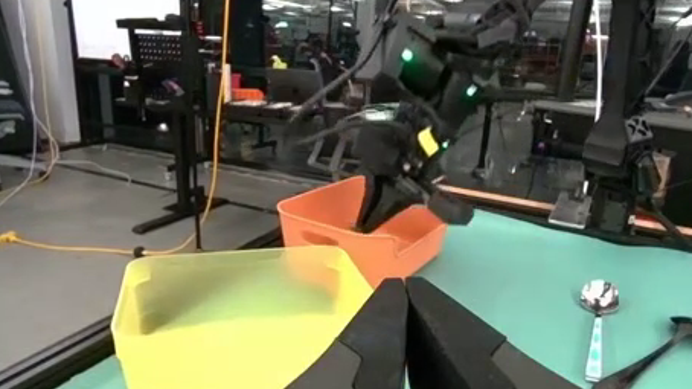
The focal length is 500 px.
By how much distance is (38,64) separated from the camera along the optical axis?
159.87 inches

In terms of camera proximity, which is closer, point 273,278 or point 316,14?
point 273,278

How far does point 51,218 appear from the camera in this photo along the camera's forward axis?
2.964 m

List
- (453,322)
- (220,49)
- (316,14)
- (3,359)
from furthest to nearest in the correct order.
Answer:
(316,14) > (220,49) > (3,359) > (453,322)

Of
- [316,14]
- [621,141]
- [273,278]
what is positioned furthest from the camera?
[316,14]

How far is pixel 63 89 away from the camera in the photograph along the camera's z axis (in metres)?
4.207

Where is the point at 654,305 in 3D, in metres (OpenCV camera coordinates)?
(0.328, 0.118, 0.509)

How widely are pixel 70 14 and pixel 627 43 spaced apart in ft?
14.981

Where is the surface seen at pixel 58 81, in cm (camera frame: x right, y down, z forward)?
(-239.7, -94.0, 417.0)

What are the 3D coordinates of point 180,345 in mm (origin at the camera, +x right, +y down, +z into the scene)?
(-107, 98, 318)

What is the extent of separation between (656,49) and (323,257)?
0.511 metres

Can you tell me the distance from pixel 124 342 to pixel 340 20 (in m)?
3.618

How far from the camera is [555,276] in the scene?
566 mm

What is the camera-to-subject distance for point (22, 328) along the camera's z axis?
73.52 inches

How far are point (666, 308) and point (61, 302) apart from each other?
220.6cm

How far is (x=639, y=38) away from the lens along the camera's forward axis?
1.968 ft

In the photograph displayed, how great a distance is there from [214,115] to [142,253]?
2.652ft

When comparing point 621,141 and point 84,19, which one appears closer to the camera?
point 621,141

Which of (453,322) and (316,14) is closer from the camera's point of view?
(453,322)

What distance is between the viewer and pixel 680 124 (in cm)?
101.1

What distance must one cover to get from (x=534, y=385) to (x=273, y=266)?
40.2 cm

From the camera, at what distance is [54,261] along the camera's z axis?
243.2cm

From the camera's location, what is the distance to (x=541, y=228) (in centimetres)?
72.0
